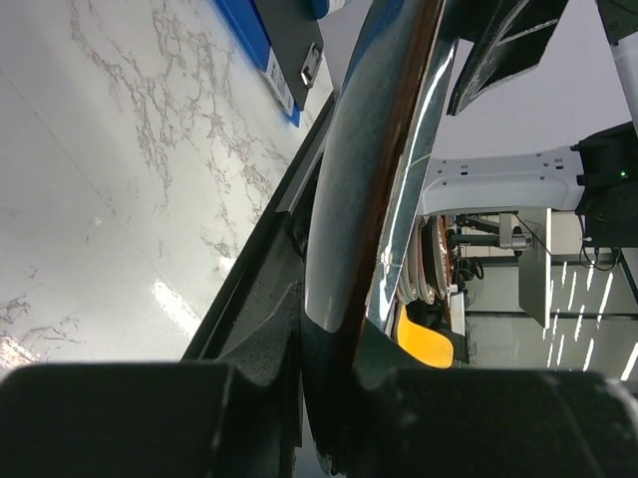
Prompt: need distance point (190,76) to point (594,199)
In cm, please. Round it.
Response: approx 44 cm

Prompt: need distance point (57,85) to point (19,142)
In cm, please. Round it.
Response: approx 4 cm

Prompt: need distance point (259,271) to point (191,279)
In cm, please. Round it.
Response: approx 11 cm

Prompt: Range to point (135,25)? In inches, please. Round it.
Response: Its depth is about 11 in.

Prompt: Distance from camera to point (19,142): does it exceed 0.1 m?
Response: yes

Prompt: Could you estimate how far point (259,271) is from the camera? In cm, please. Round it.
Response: It's about 43 cm away.

